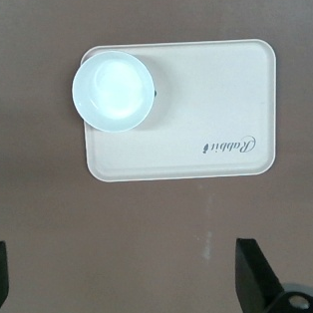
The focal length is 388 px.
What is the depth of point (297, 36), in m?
0.605
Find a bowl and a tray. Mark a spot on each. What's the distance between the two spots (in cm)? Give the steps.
Bowl: at (113, 90), depth: about 59.7 cm
Tray: at (223, 107), depth: about 61.9 cm
Difference across the image: about 17.7 cm
Depth difference = 61.9 - 59.7 = 2.2 cm
Distance = sqrt(difference across the image^2 + depth difference^2) = sqrt(17.7^2 + 2.2^2) = 17.8 cm
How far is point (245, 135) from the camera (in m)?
0.626
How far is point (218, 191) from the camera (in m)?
0.641
